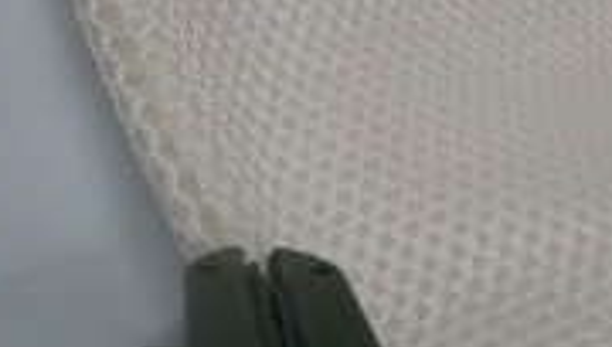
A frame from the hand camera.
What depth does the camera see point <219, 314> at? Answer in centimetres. It's about 8.6 centimeters away.
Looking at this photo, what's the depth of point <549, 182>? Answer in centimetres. I'd say 18.1 centimeters.
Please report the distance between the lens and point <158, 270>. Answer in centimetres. It's 14.9 centimeters away.
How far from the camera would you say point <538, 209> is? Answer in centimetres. Close to 17.4 centimeters.
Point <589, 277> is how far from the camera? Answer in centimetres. It's about 17.0 centimeters away.
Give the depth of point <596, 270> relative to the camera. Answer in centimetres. Approximately 17.1 centimeters.
